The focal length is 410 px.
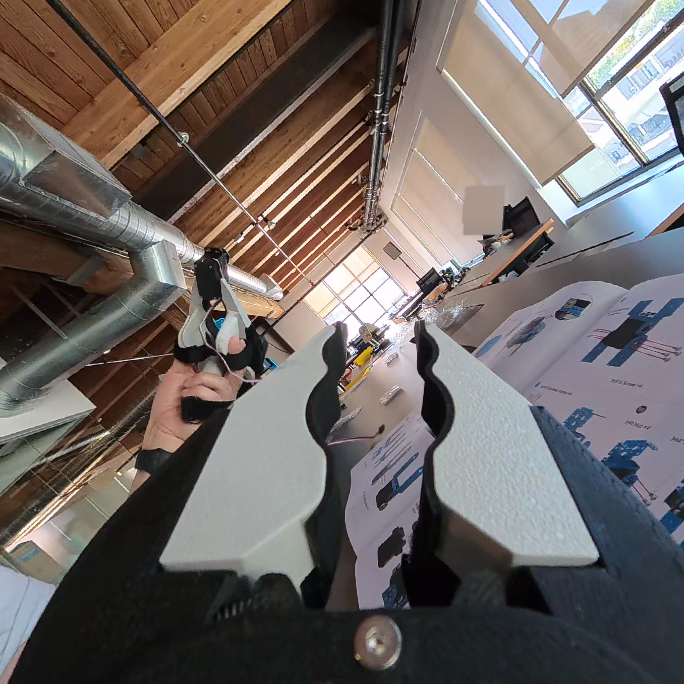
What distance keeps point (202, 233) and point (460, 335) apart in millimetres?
4980

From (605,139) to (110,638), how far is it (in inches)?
207.69

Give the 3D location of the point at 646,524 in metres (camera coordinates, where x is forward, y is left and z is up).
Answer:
(0.061, -0.051, -0.031)

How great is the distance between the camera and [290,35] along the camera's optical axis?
3.838m

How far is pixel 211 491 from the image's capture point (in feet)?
0.251

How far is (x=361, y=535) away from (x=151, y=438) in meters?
0.287

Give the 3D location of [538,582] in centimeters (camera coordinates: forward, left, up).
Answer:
(5.6, -2.9, -3.6)

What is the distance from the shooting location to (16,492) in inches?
182.45

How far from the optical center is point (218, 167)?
13.206ft

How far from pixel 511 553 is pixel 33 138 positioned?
2.682 metres

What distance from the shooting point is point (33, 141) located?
210.9 cm

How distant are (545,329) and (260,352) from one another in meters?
0.331

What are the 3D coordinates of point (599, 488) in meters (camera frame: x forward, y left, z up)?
(0.068, -0.047, -0.027)

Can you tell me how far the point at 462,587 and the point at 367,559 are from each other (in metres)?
0.239

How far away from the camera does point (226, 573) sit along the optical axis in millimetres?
63

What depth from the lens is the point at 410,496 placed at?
0.287 m

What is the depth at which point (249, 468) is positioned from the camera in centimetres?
8.0

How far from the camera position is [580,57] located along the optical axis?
361.5 centimetres
